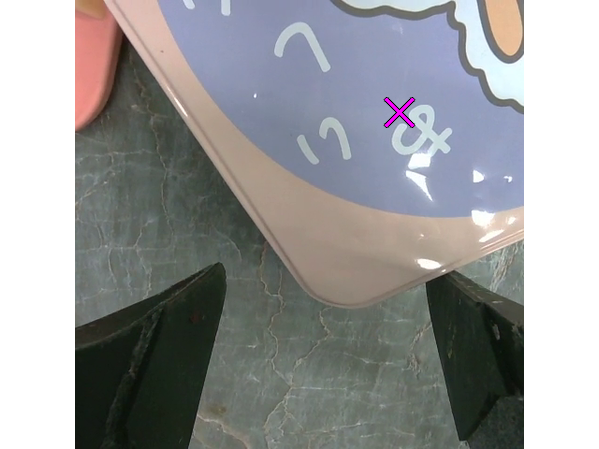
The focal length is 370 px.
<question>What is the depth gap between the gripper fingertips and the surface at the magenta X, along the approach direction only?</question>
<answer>Around 0.3 inches</answer>
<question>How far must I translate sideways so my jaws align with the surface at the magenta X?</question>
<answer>0.8 inches right</answer>
